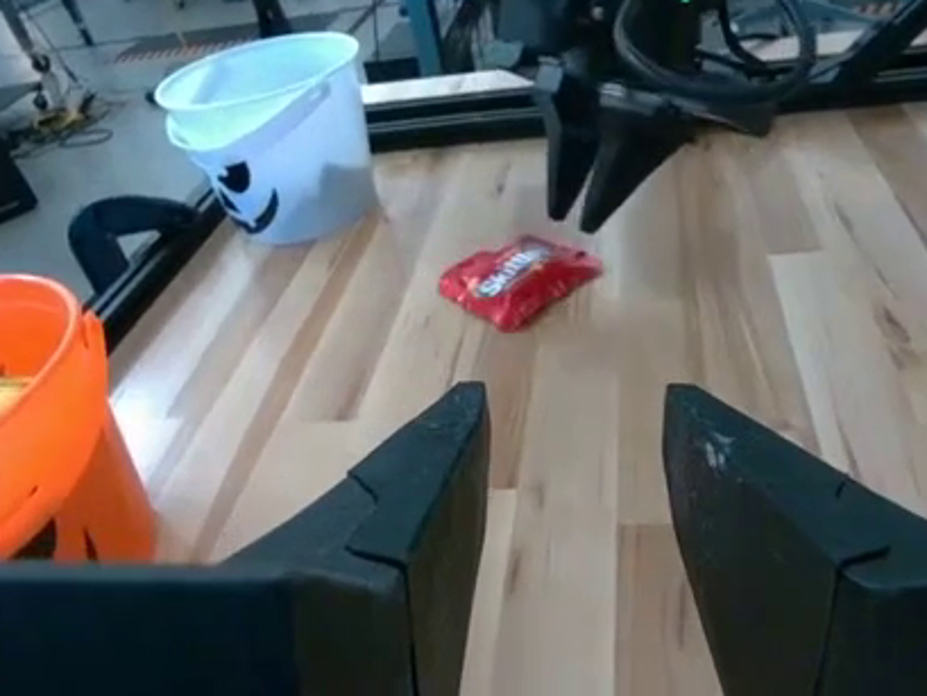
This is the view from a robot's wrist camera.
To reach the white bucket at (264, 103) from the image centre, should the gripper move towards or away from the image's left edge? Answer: towards
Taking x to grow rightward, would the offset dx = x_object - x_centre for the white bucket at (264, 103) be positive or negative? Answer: negative
